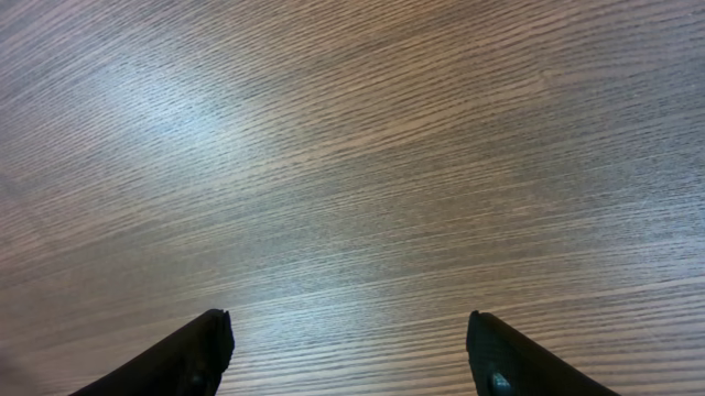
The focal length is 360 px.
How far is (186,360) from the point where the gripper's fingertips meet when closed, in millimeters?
40

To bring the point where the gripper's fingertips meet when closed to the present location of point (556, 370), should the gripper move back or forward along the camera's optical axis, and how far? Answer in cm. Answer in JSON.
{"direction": "back", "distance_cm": 3.3}

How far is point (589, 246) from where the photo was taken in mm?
202

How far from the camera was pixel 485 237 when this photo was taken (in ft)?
0.693

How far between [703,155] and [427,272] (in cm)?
15.2

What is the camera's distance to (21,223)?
277 millimetres

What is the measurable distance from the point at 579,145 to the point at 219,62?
0.203 meters

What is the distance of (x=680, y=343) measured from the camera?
211 mm

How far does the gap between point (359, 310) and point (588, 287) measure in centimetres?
14.2

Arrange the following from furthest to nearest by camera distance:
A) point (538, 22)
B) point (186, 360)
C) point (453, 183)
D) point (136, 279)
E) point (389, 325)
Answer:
point (136, 279) → point (389, 325) → point (453, 183) → point (538, 22) → point (186, 360)

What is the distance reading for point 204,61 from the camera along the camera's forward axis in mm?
207

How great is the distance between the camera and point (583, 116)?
180 millimetres

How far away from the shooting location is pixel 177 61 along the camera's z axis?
0.210 m

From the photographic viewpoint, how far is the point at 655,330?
21.1 centimetres

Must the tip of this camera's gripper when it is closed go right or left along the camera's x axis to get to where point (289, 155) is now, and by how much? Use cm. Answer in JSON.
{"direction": "left", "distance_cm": 3.6}

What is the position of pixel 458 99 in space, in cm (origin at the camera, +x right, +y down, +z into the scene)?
(5.8, -5.2, 18.9)

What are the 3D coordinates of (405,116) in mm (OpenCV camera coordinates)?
(31, -44, 196)

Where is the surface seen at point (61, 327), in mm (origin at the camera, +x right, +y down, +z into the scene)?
(-251, 114, 309)

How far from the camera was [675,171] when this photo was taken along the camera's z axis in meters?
0.181

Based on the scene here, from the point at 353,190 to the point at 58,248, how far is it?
0.795 feet

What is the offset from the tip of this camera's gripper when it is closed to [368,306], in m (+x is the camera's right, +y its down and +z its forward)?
(0.013, 0.040, 0.148)

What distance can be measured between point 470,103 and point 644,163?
3.70 inches

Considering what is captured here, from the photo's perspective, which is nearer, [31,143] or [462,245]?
[462,245]

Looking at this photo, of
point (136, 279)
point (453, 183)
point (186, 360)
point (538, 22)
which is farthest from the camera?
point (136, 279)

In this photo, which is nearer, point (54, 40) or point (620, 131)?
point (620, 131)

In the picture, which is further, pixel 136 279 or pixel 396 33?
pixel 136 279

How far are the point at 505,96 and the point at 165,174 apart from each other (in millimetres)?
213
